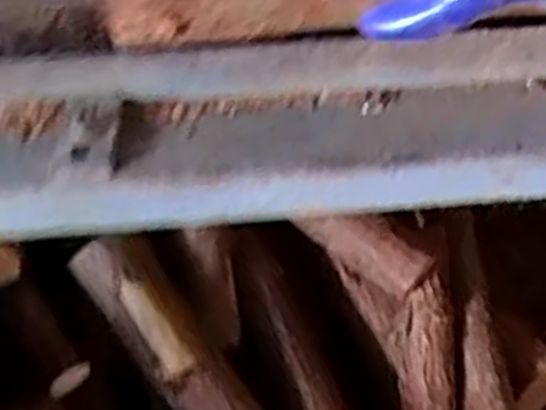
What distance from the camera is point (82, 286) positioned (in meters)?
1.291

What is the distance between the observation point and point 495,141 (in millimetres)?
619

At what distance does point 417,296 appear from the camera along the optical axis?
4.443ft

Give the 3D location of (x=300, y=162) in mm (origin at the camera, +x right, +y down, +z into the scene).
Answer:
(21, -30, 634)

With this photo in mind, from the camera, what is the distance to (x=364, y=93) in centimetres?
67.1

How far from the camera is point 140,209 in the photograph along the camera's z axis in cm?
64.3

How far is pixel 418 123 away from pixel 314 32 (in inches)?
4.37

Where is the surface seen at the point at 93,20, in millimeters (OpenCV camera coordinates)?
(-148, -157, 793)

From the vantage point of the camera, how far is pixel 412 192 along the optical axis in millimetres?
628

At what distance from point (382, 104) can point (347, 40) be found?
0.059m

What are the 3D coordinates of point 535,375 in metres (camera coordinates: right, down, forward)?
(0.418, 0.269, 1.411)

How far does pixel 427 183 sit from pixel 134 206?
201 mm

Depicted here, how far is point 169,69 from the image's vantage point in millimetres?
689

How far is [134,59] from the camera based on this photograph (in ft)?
2.272

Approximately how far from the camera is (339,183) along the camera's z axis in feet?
2.042

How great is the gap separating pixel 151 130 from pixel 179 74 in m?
0.051
